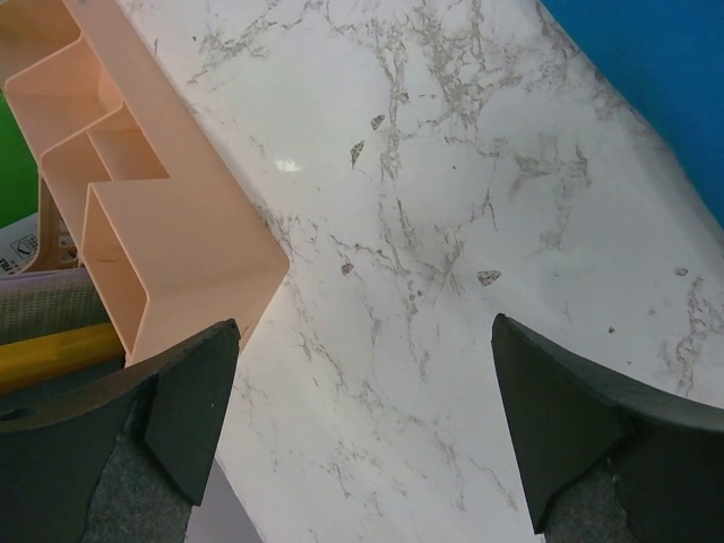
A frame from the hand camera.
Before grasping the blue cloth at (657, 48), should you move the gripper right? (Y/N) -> Y
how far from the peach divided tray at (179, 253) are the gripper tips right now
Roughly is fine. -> 14 cm, roughly.
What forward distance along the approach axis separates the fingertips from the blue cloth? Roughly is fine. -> 5 cm forward.
